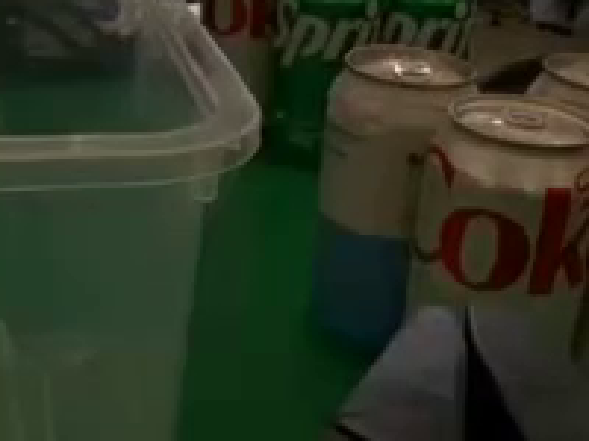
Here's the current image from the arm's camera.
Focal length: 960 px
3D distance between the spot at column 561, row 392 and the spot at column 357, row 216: 30.1 cm
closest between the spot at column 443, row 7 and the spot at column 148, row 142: the spot at column 148, row 142
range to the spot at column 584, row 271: 33.7 cm
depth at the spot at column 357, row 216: 38.1 cm
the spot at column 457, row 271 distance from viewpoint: 33.1 cm
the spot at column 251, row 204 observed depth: 53.6 cm
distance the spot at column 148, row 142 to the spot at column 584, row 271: 18.6 cm
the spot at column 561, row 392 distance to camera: 8.1 cm
